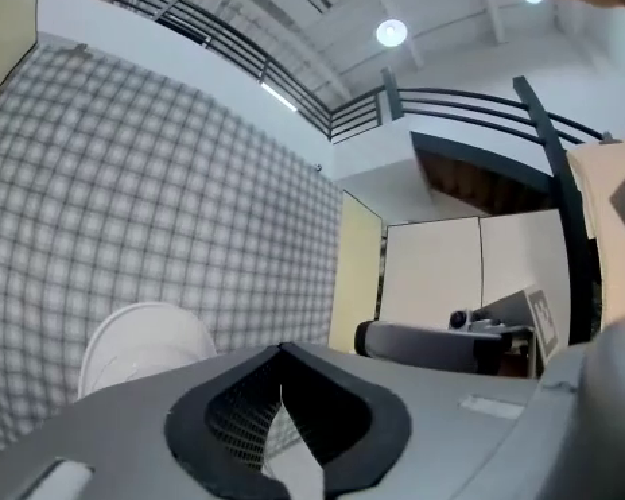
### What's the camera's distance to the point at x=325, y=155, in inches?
92.0

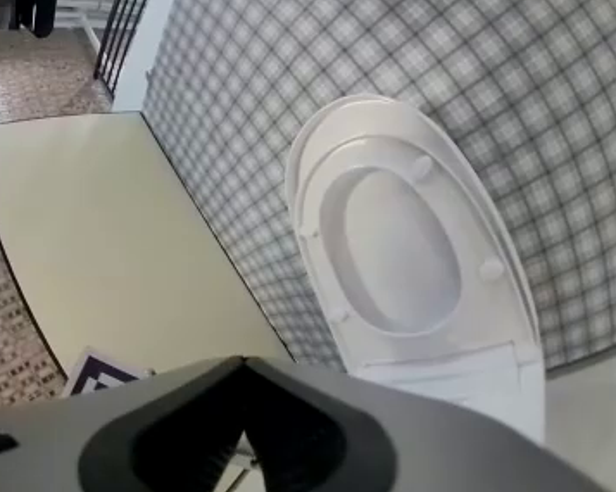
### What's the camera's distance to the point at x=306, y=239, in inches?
21.3

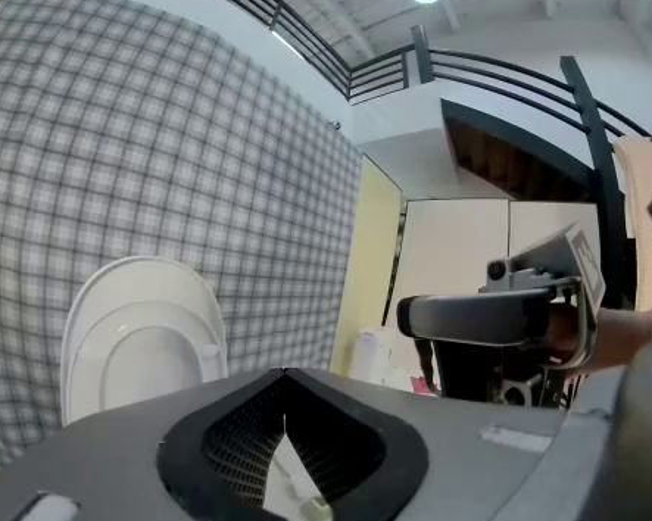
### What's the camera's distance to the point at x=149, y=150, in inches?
17.8

